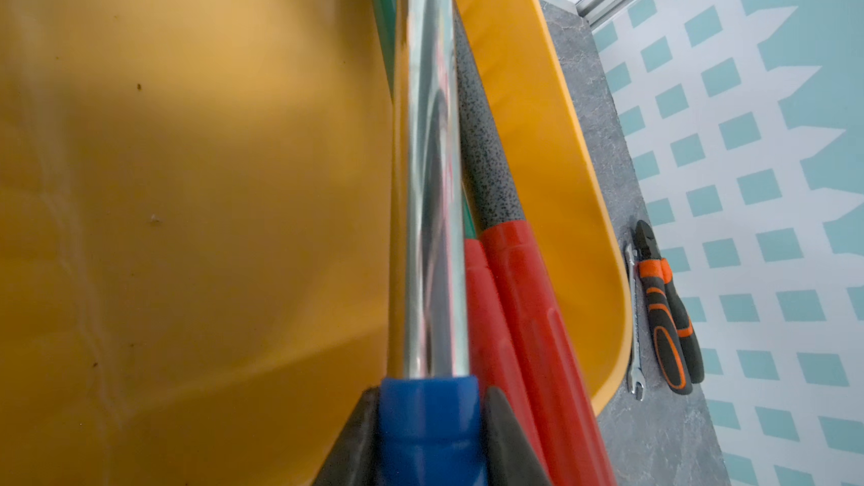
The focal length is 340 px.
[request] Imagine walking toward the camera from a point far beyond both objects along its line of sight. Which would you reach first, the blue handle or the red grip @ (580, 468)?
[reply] The red grip.
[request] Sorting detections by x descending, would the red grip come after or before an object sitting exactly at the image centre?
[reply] Before.
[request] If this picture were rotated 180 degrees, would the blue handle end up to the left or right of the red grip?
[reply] Right.
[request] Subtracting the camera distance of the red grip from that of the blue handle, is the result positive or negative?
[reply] Negative.
